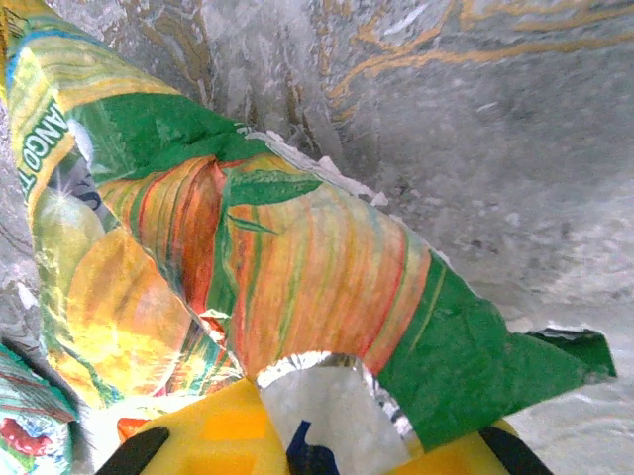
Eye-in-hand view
The 3D distance between the yellow-green packet seen at x=248, y=266 and point x=519, y=245 comes to 6 centimeters.
The z-distance from the camera to point x=585, y=260 is 8 centimeters.
From where the picture was taken, the yellow-green packet seen at x=248, y=266 is about 7 centimeters away.
Measured in 3D, the distance from point x=315, y=84 to point x=585, y=260 is 8 centimeters.
As the crow flies, point x=396, y=167 to point x=368, y=35 is 3 centimeters.
Point x=369, y=73 lies at roughly 9 centimeters from the camera.
